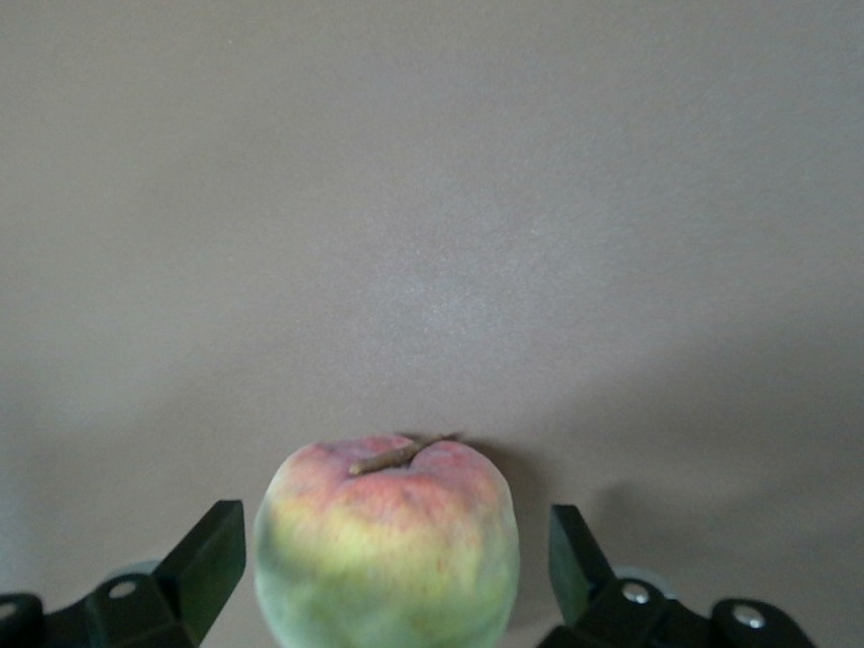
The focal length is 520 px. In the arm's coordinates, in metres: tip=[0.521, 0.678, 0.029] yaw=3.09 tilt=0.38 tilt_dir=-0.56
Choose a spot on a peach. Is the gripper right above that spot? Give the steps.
Peach: pixel (382, 556)
Spot straight below the gripper: (400, 516)
Offset right in the image ≈ 0.009 m (measured in the arm's xy plane; from this camera angle, the point appears left of the landing spot)
Offset up in the image ≈ 0.000 m
Image right, in the arm's axes = (cos(yaw), sin(yaw)) = (cos(3.09), sin(3.09)) = (-0.999, 0.052)
Image up, in the arm's axes = (-sin(yaw), cos(yaw)) = (-0.052, -0.999)
Move = offset right × image right + offset up × image up = 0.009 × (-0.999, 0.052) + 0.000 × (-0.052, -0.999) = (-0.009, 0.000) m
Goal = tip + move = (0.521, 0.678) + (-0.009, 0.000) = (0.512, 0.678) m
Length of the move = √((-0.009)² + 0.000²) = 0.009 m
Lined up (within 0.02 m)? 0.009 < 0.02, so yes
